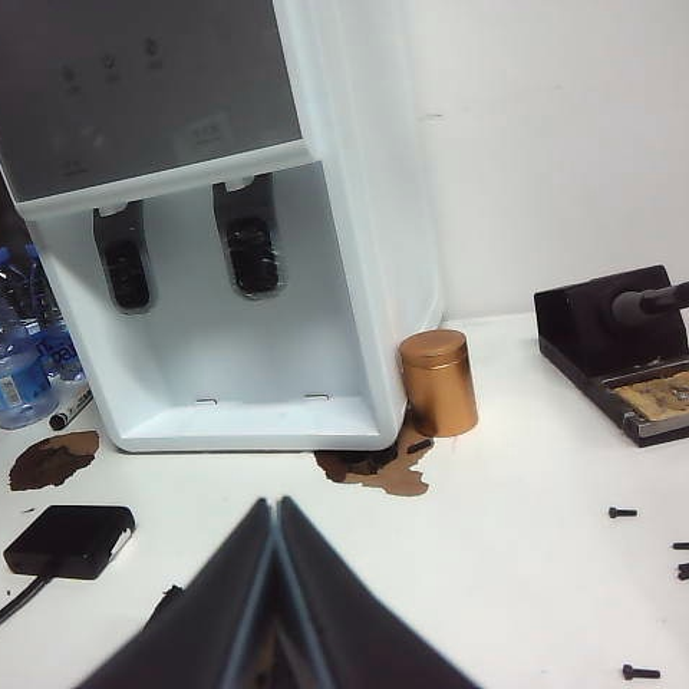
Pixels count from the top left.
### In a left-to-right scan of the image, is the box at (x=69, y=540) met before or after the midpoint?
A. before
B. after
A.

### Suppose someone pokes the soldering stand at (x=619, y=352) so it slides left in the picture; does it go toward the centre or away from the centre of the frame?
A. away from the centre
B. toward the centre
B.

